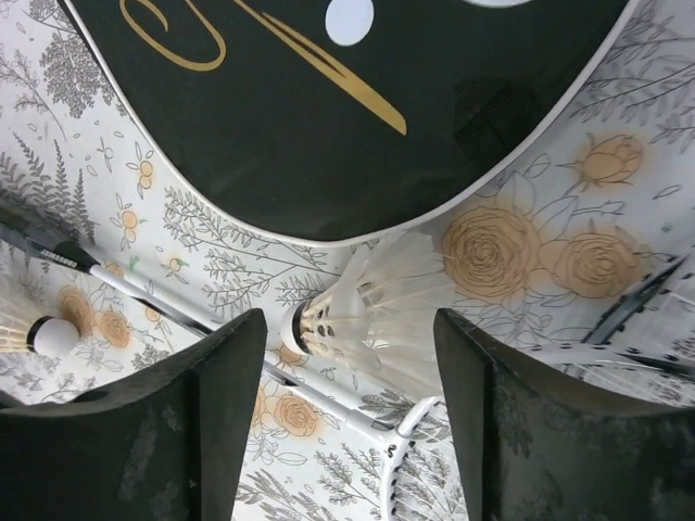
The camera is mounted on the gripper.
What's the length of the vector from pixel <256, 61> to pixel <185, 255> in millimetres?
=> They're about 119 mm apart.
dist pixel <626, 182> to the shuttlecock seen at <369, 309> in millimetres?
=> Looks like 106 mm.
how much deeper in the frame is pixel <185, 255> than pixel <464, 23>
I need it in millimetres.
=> Pixel <185, 255> is farther by 101 mm.
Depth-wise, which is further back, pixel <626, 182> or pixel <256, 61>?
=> Farther: pixel <256, 61>
